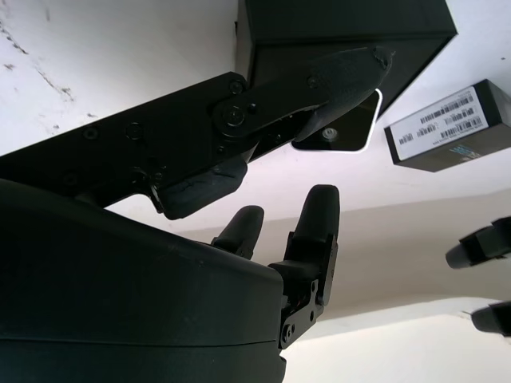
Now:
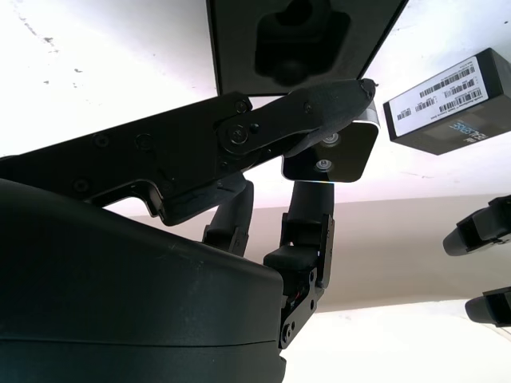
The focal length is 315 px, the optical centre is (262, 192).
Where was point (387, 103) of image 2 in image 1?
[388, 127]
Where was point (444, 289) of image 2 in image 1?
[434, 288]
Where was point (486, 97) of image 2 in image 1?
[486, 125]
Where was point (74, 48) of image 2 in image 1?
[90, 96]
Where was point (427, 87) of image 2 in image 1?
[427, 113]
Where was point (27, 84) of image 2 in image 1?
[36, 130]
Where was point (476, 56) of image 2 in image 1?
[473, 86]
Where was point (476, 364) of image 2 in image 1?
[468, 359]
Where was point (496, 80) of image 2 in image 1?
[494, 109]
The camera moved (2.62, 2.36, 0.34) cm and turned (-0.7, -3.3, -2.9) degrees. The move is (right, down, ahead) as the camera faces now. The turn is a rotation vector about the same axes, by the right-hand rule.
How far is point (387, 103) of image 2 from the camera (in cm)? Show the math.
In image 1: (388, 127)
Lens distortion: small
With the camera's turn undone = (388, 127) rotated by (0.7, 3.3, 2.9) degrees = (413, 128)
Shift in x = 413 - 387 = 26 px
Pixels from centre = 413 - 262 = 151 px
Depth = (focal length × move right - pixels from centre × move ahead) / shift = (315 × 2.62 - 151 × 0.34) / 26 = (825.3 - 51.34) / 26 = 773.96 / 26 = 29.8 cm
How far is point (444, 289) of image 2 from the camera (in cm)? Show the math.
In image 1: (434, 288)
Lens distortion: small
With the camera's turn undone = (434, 288) rotated by (0.7, 3.3, 2.9) degrees = (452, 296)
Shift in x = 452 - 444 = 8 px, too small to triangulate
Depth ≈ 99.0 cm
